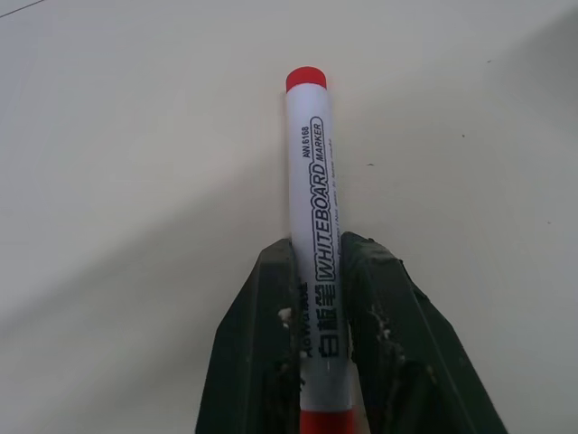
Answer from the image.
pixel (318, 256) z distance from camera	9.1cm.
pixel (293, 116) → pixel (304, 217) length	3.4cm.
pixel (304, 217) camera distance	9.7cm.
point-to-point distance the red marker near (316, 262)–pixel (383, 201)	3.6cm.
depth at pixel (383, 201)	11.2cm.
camera range to the red marker near (316, 262)	9.0cm.
true distance pixel (195, 247) to pixel (275, 246)	3.2cm.
